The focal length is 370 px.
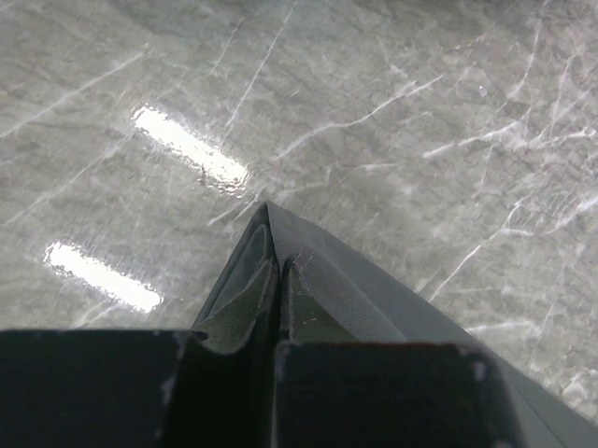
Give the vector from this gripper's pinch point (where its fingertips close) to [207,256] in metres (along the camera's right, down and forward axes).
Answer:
(-0.047, 0.000, 0.067)

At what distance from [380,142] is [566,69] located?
0.166 meters

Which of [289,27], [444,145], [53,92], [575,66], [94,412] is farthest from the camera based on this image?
[575,66]

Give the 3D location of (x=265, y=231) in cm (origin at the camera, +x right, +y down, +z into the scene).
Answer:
(-1.9, 0.3, 22.0)

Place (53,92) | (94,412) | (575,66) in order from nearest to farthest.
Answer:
(94,412)
(53,92)
(575,66)

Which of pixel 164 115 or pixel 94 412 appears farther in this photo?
pixel 164 115

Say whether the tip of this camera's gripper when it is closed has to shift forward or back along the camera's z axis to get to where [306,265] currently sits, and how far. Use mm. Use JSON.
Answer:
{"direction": "forward", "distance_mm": 74}

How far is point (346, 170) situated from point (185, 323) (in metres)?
0.136

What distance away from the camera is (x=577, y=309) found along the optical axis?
28.8cm

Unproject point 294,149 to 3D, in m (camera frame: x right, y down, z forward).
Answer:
(-0.002, -0.047, 0.226)

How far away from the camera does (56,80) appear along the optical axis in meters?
0.193

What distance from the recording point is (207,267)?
217 millimetres

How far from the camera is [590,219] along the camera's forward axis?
287 millimetres

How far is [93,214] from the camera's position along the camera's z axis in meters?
0.201

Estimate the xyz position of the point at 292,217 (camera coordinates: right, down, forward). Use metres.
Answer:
(-0.003, -0.005, 0.228)

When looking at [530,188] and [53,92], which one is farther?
[530,188]

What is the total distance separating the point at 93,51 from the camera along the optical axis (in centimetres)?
19.7

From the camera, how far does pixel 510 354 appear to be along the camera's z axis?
27.4 cm

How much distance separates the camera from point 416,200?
24.8cm

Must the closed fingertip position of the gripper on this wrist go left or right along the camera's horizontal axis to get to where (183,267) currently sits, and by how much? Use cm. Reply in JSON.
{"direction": "left", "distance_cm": 6.1}

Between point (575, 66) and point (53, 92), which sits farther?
point (575, 66)

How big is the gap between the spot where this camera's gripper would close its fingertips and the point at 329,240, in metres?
0.090

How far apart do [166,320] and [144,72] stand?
0.467 feet

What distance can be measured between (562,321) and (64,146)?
0.366 meters

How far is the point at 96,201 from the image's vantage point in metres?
0.201

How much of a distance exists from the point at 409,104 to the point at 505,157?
86 mm

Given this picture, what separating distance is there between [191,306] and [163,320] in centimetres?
1.7
